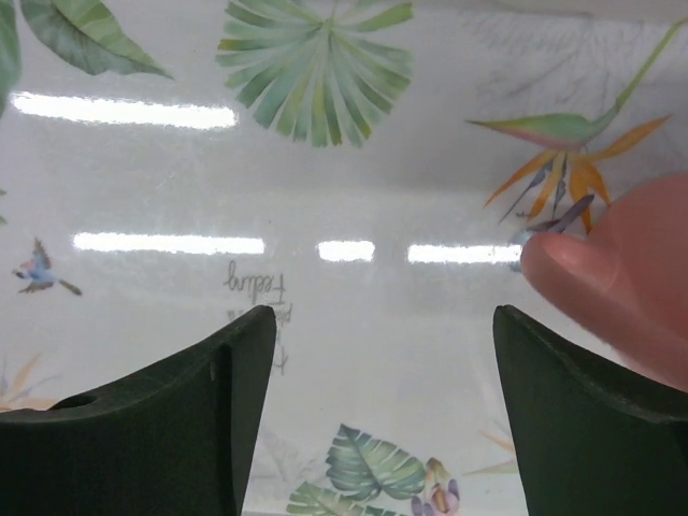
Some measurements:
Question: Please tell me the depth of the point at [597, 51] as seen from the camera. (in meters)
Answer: 0.161 m

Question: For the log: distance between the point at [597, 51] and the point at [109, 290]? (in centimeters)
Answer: 23.2 cm

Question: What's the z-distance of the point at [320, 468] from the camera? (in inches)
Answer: 10.6 in

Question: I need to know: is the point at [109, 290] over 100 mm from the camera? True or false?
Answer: True

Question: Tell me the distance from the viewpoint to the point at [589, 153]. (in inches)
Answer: 6.9 in

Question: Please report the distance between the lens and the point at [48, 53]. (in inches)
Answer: 7.3 in

